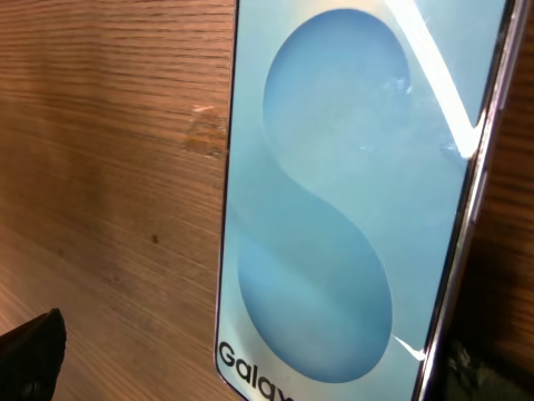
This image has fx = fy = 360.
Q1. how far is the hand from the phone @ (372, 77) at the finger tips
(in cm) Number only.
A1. 7.0

